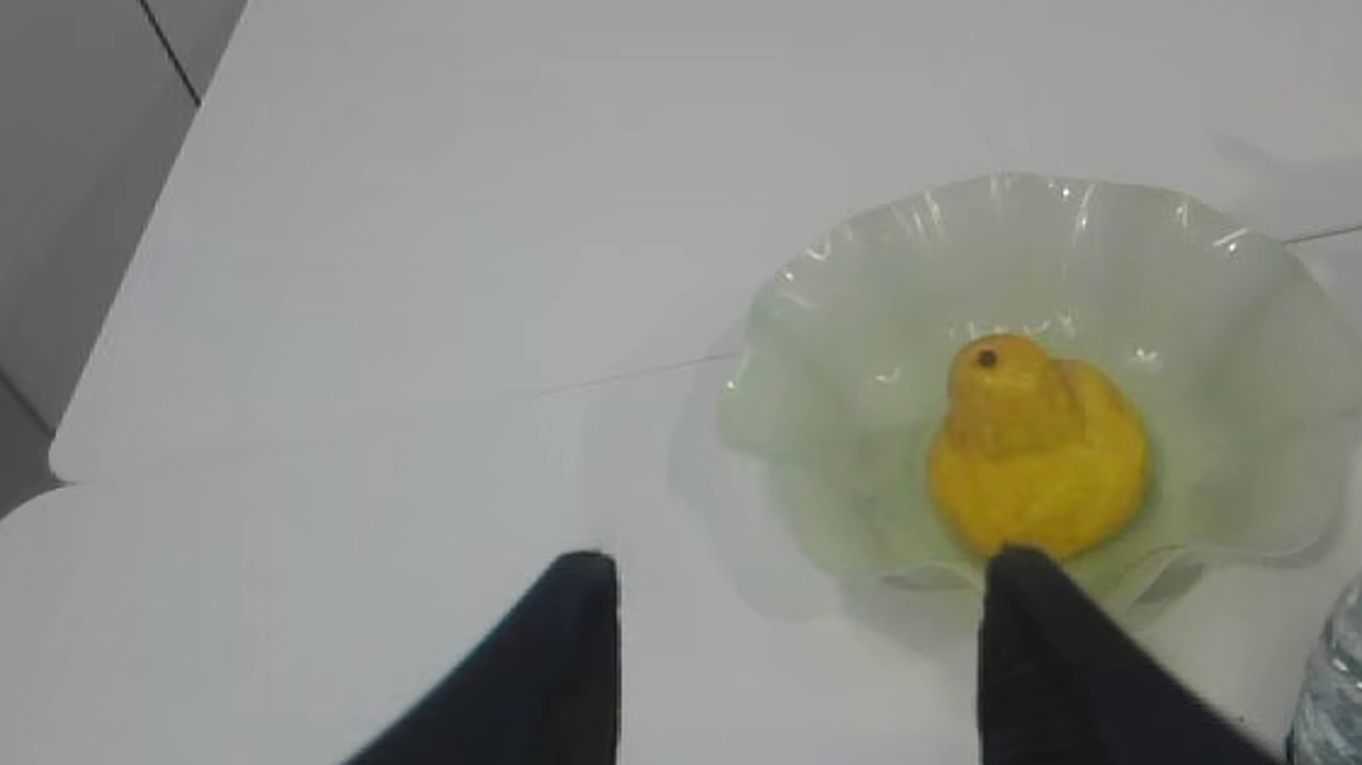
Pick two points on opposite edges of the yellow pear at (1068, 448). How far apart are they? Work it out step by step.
Actual size ~ 7.0 cm
Opposite edges: (933, 440), (1149, 453)
Size in the image = sqrt((1149 - 933)**2 + (453 - 440)**2) = 216 px
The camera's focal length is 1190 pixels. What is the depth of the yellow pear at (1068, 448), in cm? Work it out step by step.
Distance = focal length * actual size / size in the image = 1190 * 7.0 / 216 = 38.6 cm
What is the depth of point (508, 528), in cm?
46.5
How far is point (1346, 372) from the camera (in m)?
0.401
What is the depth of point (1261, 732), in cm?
36.2
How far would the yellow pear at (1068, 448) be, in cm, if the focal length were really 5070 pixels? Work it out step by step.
Distance = focal length * actual size / size in the image = 5070 * 7.0 / 216 = 164.3 cm
